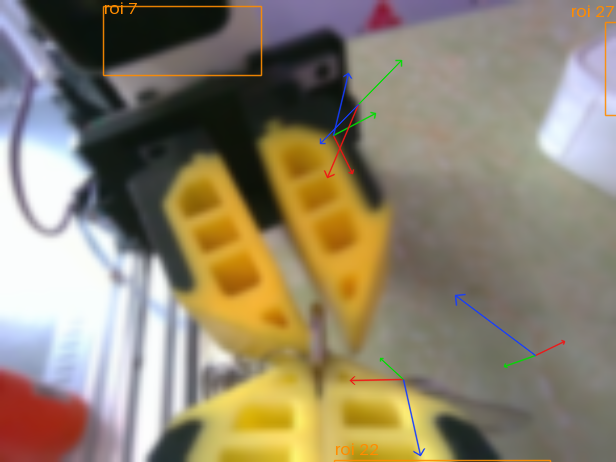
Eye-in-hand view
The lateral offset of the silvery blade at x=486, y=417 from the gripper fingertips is 5 in to the right.
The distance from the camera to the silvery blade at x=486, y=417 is 10 in.
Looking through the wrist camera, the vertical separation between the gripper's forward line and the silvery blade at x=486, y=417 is 6 in down.
